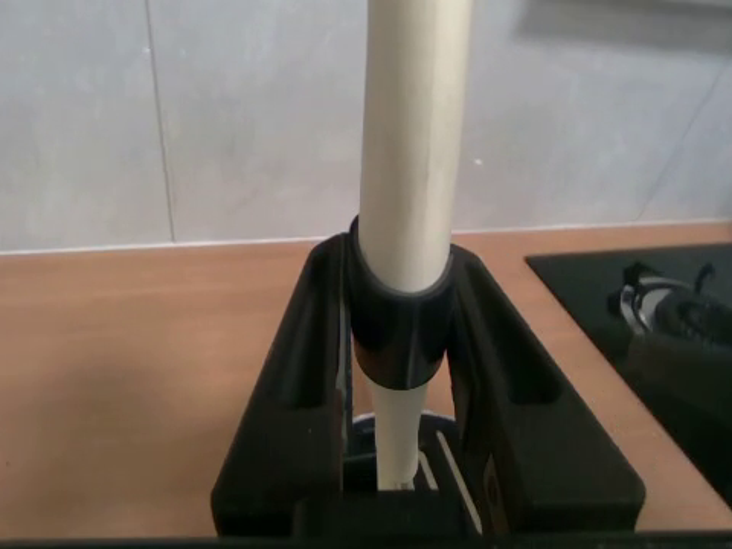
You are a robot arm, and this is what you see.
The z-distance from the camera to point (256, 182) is 0.663 metres.
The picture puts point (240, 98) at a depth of 0.586 metres.
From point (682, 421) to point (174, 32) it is 0.679 metres.
